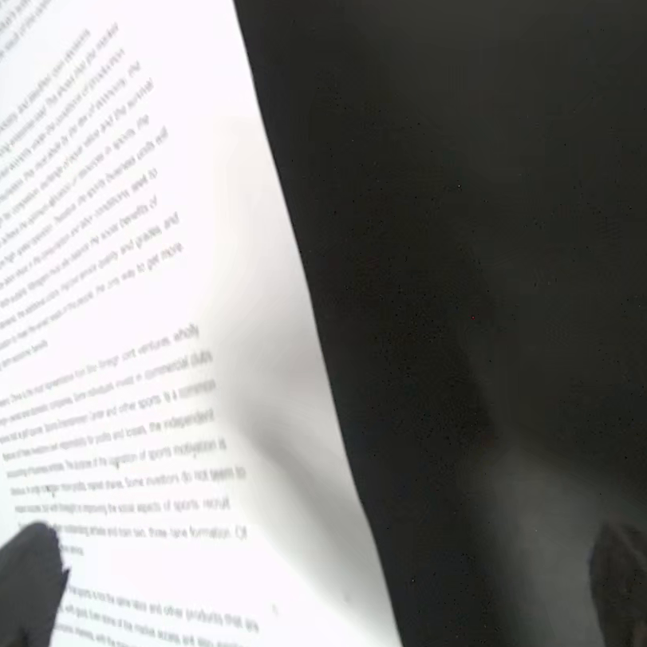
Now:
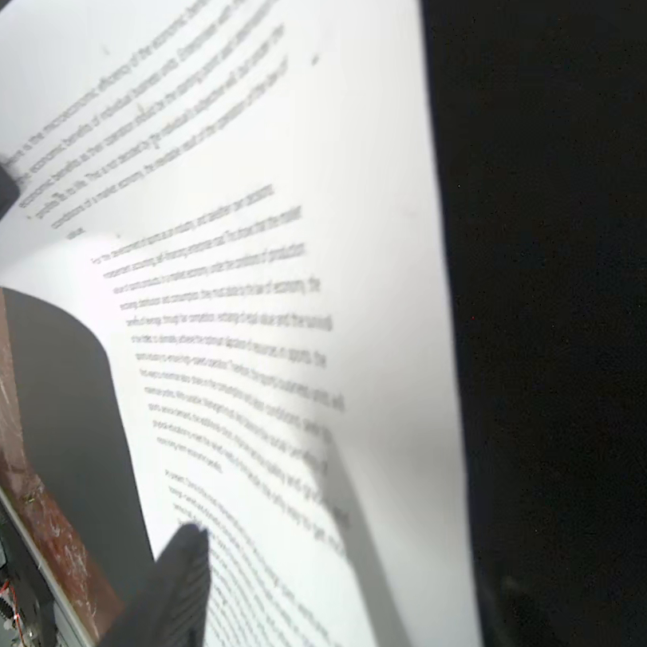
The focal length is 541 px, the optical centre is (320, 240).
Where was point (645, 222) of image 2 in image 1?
[346, 13]
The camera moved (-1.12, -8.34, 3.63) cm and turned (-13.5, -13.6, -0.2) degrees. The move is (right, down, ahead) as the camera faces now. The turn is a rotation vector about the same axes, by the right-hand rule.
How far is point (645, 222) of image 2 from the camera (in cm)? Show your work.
In image 1: (346, 13)
Lens distortion: small, but non-square pixels can throw off triangulation
Estimated depth ≈ 8.2 cm
